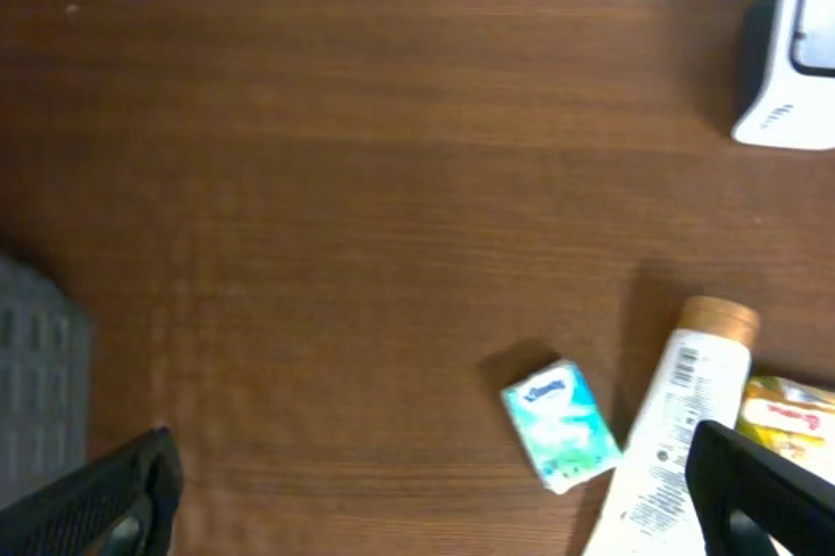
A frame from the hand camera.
How far would my fingertips travel in a straight line to get to the grey slotted basket near (7, 327)?
[1] 17.4 centimeters [2] 30.9 centimeters
Answer: 2
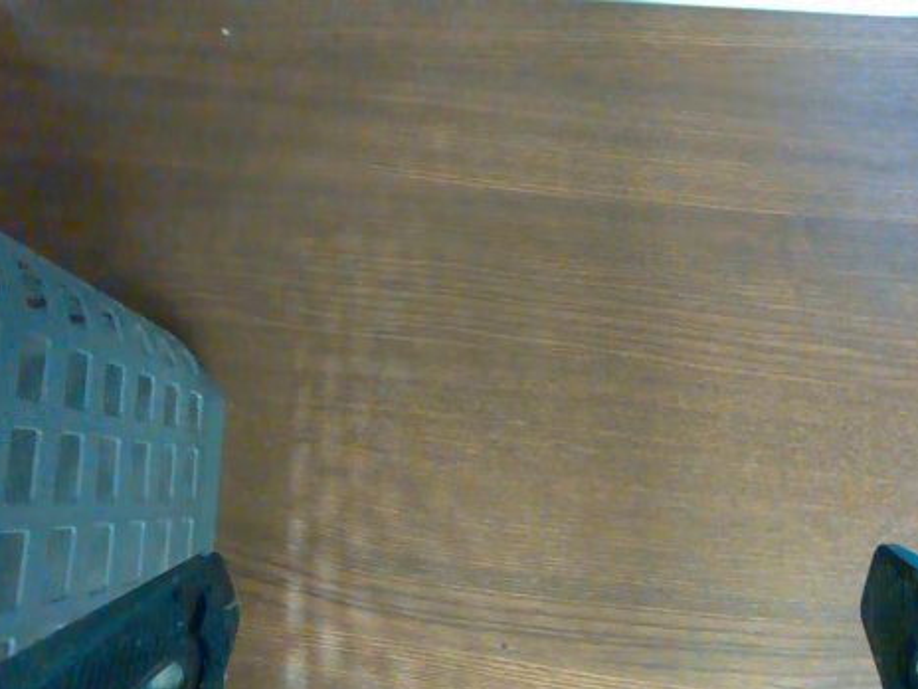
How far would my fingertips travel in a straight line to get to the grey slotted basket near (70, 398)?
[1] 25.6 centimeters [2] 38.9 centimeters
Answer: 1
